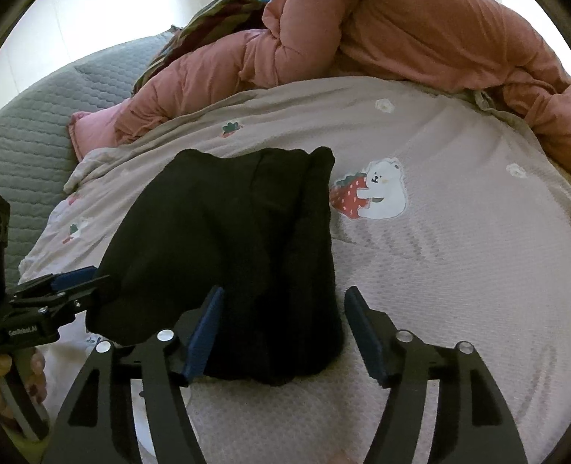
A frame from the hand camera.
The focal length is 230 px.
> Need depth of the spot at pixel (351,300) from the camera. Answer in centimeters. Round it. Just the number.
10
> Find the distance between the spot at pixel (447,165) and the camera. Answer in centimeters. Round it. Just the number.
20
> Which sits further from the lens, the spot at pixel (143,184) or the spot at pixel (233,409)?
spot at pixel (143,184)
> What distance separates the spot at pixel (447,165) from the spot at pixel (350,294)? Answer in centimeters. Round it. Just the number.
21
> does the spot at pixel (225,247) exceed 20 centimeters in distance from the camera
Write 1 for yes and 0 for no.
0
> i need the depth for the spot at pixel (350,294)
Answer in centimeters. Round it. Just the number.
10
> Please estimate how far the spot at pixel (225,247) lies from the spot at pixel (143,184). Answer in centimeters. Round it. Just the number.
33
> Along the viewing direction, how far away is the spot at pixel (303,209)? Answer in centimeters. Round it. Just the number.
16
